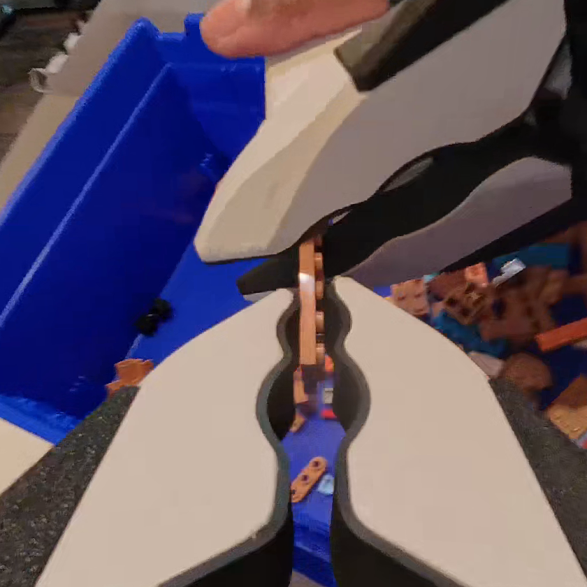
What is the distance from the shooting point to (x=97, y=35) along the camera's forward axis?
22.41 inches

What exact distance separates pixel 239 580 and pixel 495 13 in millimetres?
104

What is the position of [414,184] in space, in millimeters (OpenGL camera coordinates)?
(32, 28, -149)

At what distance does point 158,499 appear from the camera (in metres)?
0.074

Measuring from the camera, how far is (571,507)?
0.230 feet

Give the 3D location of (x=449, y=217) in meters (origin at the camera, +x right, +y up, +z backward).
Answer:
(0.040, 0.019, -0.143)

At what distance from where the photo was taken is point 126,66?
12.11 inches

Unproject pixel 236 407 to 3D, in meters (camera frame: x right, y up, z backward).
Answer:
(-0.009, -0.019, -0.090)

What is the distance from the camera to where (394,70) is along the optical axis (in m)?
0.109

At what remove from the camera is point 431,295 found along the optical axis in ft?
0.904

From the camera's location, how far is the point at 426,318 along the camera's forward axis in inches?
10.59

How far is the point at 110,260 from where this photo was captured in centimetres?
31.5

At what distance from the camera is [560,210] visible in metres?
0.155
